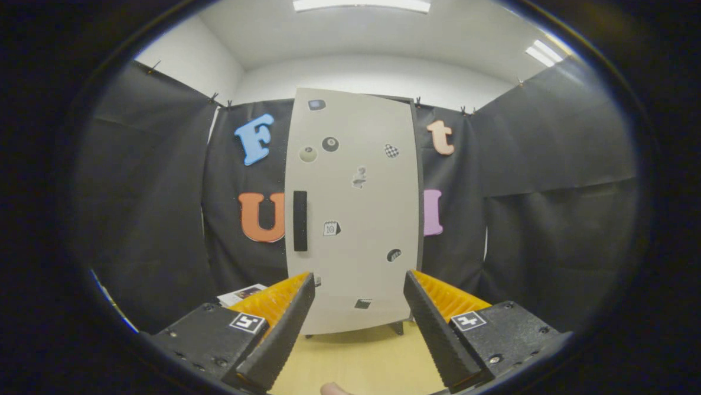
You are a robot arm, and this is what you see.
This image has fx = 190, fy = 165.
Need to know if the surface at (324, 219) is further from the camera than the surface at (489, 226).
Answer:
No.
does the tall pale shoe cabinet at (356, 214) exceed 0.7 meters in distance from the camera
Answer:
No.
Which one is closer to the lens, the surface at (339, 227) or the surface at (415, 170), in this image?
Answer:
The surface at (339, 227).
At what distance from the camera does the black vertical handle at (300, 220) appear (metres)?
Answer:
0.421 meters.
